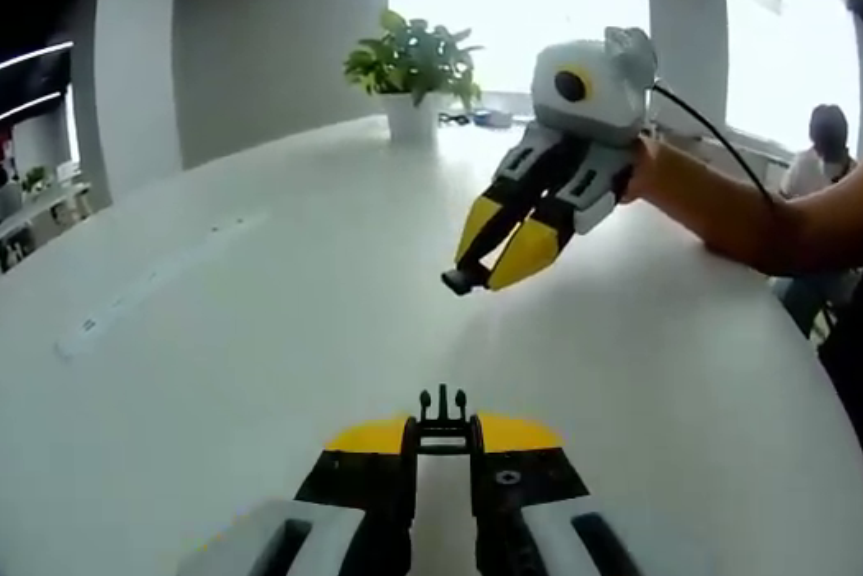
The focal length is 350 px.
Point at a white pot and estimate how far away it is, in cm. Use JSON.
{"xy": [411, 124], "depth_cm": 84.3}
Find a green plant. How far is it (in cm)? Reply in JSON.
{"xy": [419, 61], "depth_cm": 75.7}
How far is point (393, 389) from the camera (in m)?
0.17
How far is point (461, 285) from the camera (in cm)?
19.6
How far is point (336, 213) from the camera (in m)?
0.40
